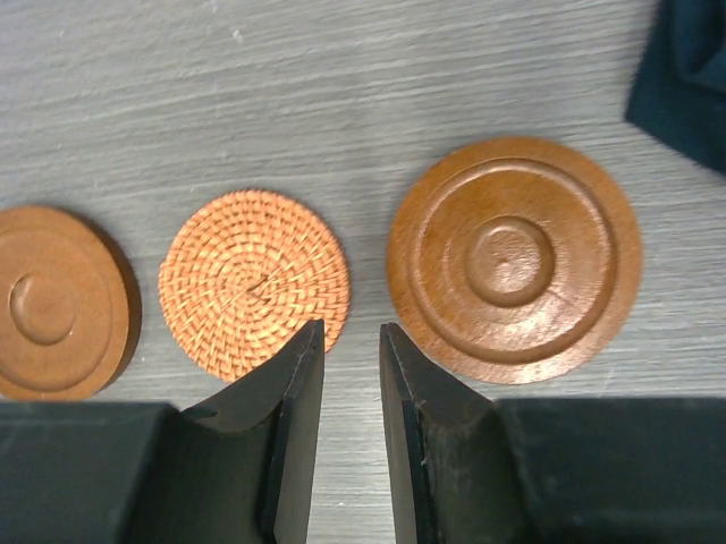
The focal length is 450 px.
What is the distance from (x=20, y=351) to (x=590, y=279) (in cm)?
29.3

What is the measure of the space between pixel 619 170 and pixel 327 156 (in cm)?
13.2

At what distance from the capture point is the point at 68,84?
0.758 feet

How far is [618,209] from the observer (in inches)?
7.35

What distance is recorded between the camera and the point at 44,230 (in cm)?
23.0

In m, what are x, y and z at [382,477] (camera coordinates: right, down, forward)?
(0.013, 0.103, 0.227)

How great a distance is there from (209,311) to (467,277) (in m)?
0.128

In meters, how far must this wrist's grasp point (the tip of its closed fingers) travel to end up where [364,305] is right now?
0.070

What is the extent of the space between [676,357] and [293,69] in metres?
0.222

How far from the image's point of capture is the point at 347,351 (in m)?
0.223

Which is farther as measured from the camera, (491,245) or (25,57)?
(25,57)

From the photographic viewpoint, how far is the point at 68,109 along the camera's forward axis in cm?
23.2

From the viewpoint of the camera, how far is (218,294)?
0.733 ft

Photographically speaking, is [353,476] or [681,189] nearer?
[681,189]

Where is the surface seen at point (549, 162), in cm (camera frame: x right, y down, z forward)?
(8.2, -4.9, 18.9)

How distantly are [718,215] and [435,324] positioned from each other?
13.1 centimetres

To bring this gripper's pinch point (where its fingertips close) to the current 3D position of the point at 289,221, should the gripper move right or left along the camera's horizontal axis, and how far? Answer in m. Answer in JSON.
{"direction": "left", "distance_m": 0.030}

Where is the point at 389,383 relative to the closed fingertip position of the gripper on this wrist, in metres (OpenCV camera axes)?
(0.010, 0.007, -0.047)

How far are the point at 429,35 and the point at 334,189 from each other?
82 millimetres

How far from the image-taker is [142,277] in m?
0.236

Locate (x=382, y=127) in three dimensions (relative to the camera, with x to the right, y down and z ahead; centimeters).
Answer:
(1.2, -7.0, 20.9)

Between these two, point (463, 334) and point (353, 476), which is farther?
point (353, 476)

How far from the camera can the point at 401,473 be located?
7.9 cm

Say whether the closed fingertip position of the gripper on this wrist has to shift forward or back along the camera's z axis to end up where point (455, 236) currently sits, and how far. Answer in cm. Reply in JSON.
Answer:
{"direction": "forward", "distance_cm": 5.1}

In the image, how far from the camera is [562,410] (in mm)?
34
